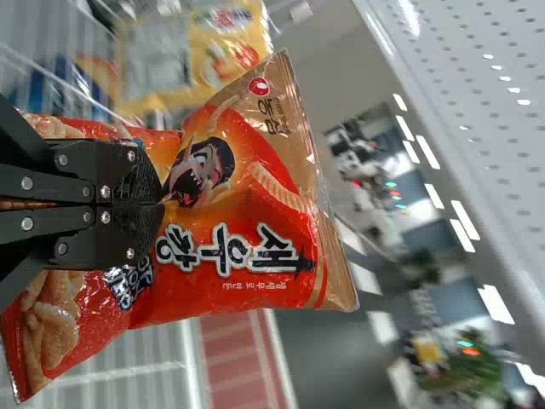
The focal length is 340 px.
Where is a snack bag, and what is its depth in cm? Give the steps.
Pixel: (179, 57)
Edge pixels: (120, 69), (270, 44)
Span in the image = √((270 - 120)² + (69 - 44)²) = 152 px
Actual span ≈ 22.2 cm
Distance from the camera = focal length × actual span / span in the image = 340 × 22.2 / 152 = 49.7 cm
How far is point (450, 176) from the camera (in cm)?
32.1
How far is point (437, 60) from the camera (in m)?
0.361
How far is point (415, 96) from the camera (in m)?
0.358
